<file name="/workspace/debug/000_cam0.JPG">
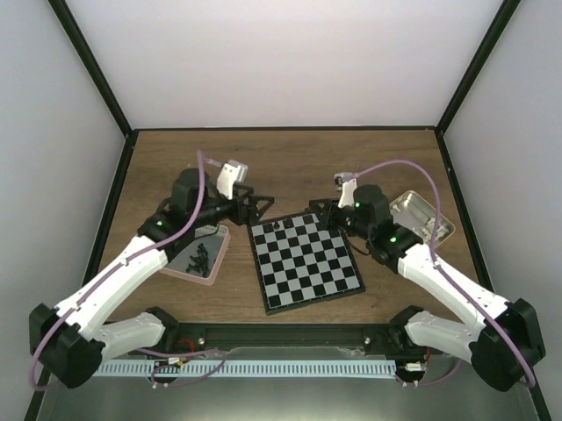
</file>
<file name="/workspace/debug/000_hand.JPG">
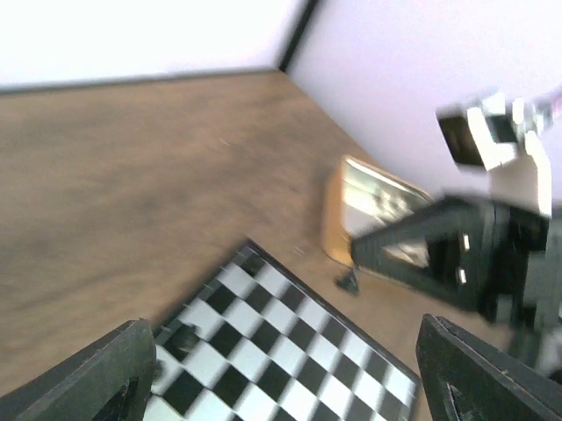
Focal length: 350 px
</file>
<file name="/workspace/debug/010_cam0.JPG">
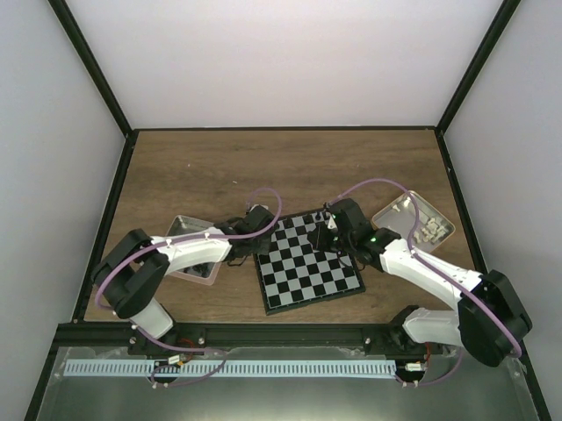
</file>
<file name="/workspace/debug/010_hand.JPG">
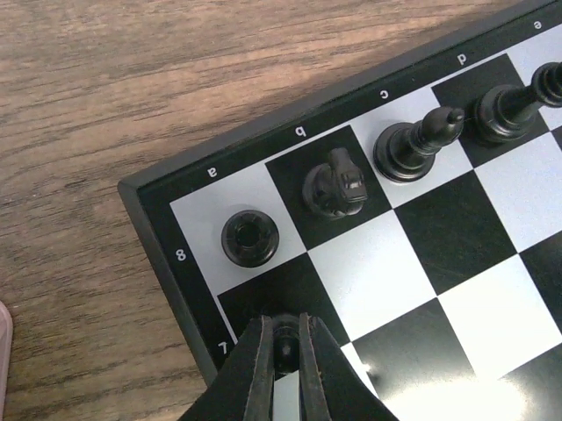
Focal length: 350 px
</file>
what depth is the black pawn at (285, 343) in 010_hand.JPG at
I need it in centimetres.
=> 9.4cm
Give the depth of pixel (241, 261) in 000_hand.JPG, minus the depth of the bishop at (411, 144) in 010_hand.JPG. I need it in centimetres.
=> 32.1cm
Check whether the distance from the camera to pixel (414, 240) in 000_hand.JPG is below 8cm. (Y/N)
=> N
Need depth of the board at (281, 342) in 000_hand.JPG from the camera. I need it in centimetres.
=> 37.5cm
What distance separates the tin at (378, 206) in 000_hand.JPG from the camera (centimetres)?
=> 63.0cm
